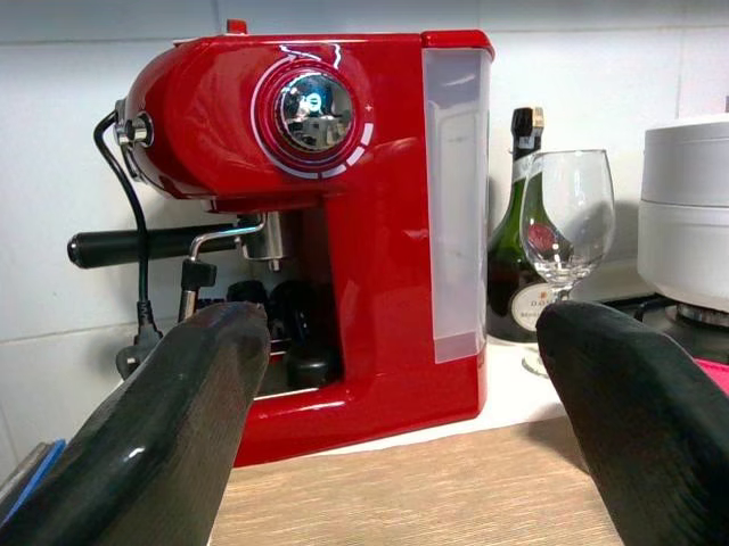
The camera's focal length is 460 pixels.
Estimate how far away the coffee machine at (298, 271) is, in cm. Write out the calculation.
Real span ≈ 26.3 cm
Edges: (294, 454), (304, 36)
Apparent span = √((304 - 294)² + (454 - 36)²) = 418 px
Depth = focal length × real span / apparent span = 460 × 26.3 / 418 = 28.9 cm
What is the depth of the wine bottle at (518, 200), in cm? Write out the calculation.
Real span ≈ 23.3 cm
Edges: (518, 108), (518, 341)
Apparent span = 341 - 108 = 233 px
Depth = focal length × real span / apparent span = 460 × 23.3 / 233 = 46.0 cm
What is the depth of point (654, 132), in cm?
43.1
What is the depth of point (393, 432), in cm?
32.7
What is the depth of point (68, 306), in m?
0.466
